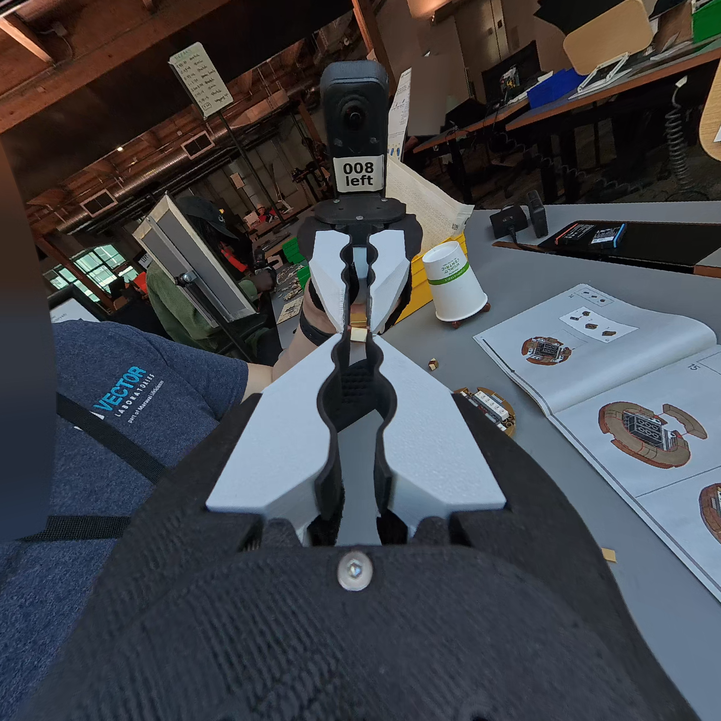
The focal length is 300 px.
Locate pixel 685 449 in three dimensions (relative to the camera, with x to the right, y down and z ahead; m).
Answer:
(0.273, 0.075, 0.254)

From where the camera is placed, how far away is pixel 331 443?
3.09 inches

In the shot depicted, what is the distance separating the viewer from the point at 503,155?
332.9cm

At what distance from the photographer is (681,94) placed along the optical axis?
4.015 feet

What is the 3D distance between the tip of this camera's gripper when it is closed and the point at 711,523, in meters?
0.291

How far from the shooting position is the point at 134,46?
140.07 inches

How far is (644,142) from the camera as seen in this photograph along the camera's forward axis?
70.12 inches

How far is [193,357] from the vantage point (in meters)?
0.408

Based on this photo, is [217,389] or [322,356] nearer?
[322,356]

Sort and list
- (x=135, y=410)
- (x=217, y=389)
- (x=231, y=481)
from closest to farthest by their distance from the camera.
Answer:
1. (x=231, y=481)
2. (x=135, y=410)
3. (x=217, y=389)

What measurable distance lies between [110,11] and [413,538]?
5874mm

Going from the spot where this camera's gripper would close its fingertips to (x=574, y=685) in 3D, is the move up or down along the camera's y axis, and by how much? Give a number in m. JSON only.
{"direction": "down", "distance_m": 0.055}

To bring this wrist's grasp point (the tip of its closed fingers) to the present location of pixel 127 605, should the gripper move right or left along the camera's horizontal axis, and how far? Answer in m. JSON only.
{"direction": "left", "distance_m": 0.036}

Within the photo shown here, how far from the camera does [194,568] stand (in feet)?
0.177

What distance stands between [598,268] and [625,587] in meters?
0.440

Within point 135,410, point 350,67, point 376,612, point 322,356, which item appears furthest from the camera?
point 135,410

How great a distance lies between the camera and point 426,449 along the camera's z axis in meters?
0.077

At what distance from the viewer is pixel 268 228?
12.860 ft

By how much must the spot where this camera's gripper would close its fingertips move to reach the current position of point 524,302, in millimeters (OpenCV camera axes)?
(272, -83, 345)

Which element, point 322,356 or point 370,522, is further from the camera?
point 370,522

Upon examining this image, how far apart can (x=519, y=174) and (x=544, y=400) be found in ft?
12.161

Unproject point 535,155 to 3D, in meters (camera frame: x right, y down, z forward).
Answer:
(1.246, -1.460, 2.152)

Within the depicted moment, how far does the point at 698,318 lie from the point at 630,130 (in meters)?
2.326

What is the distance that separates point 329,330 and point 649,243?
51.1 centimetres

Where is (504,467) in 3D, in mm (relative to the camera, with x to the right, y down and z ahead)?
(34, 25, 72)

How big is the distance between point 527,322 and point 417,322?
20.6cm
